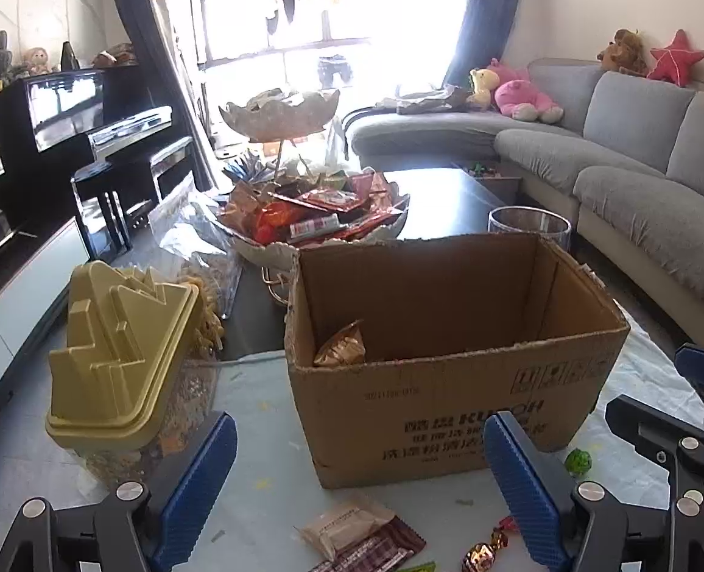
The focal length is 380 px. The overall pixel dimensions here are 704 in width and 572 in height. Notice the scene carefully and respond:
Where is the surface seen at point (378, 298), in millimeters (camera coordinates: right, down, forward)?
(24, 11, 346)

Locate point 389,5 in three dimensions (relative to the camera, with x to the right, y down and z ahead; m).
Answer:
(0.325, -2.629, 2.759)

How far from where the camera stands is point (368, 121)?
184.6 cm

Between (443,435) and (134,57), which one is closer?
(443,435)

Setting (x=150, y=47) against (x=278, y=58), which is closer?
(x=150, y=47)

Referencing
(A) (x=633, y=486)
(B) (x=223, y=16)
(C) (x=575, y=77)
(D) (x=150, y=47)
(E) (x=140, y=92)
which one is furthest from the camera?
(B) (x=223, y=16)

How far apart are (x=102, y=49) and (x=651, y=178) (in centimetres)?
332.4

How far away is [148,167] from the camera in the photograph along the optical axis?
167.7cm

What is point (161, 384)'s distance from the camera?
268 millimetres

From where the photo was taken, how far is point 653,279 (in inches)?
32.90

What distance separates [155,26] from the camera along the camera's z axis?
1.814m

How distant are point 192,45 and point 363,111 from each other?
2581 millimetres

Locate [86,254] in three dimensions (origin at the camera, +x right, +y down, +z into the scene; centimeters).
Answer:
(-117.5, -16.2, 135.8)

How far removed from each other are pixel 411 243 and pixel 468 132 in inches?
66.03

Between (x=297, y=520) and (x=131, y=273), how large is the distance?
0.913ft

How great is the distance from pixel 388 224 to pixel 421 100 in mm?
1771

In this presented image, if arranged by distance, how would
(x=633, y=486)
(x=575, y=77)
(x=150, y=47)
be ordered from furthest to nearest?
(x=150, y=47), (x=575, y=77), (x=633, y=486)

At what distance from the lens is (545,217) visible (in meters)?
0.405

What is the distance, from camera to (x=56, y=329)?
1185mm

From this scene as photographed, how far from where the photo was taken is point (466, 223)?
711 mm

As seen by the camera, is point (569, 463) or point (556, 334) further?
point (556, 334)

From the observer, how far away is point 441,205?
2.624 ft

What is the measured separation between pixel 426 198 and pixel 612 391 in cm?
61.7
